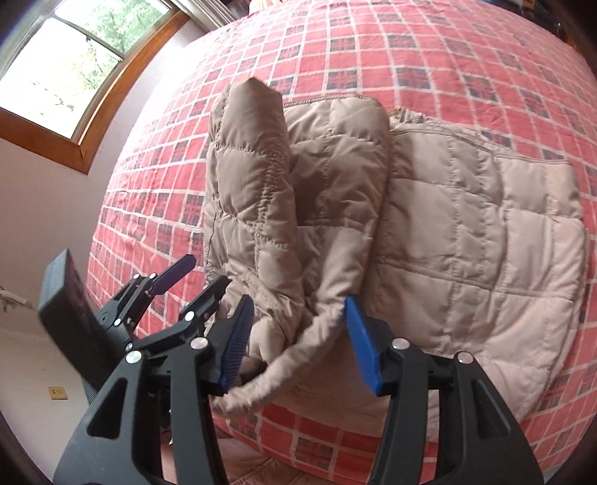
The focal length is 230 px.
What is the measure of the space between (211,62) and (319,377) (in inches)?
26.47

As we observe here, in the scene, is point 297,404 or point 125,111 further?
point 125,111

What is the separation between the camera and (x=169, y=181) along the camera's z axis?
347mm

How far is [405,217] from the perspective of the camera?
0.518 ft

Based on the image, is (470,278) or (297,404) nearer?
(470,278)

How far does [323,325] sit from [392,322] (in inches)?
2.03

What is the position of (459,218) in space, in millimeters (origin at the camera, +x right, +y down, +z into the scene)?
(120, -19, 140)

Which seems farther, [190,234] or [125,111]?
[125,111]

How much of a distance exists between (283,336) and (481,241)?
0.159m

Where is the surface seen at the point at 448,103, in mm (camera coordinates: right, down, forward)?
(176, -166, 188)

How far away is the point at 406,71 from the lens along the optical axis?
0.701 feet

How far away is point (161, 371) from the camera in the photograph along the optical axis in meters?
0.062

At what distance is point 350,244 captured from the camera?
0.149 meters

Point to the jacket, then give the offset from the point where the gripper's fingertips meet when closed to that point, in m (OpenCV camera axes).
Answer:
(429,231), offset (0.094, -0.045, 0.019)

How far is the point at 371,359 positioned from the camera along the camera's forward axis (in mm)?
73

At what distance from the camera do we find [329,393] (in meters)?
0.154

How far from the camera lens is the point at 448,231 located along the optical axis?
142 millimetres

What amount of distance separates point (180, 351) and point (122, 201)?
1.825 ft
